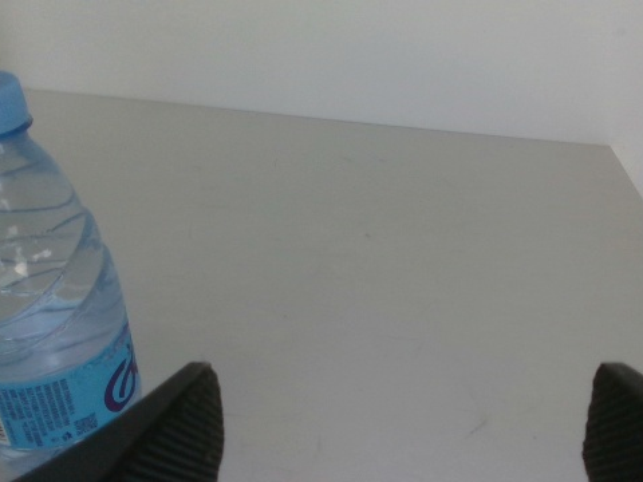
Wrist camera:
What is the distance that the fingertips are from the bottle at column 42, row 355 in m? Reply in plain English.
Straight-line range from the fingertips to the bottle at column 42, row 355: 0.156 m.
the move, not forward, that aims the claw at the label at column 38, row 414 in m? Answer in a sentence.
The lateral and vertical move bringing the gripper in line with the label at column 38, row 414 is 0.132 m left and 0.067 m down.
remaining fingertip advance to the label at column 38, row 414 in m? Answer in a sentence.
Along the gripper's pointing direction, the label at column 38, row 414 lies ahead of the fingertips by 0.088 m.
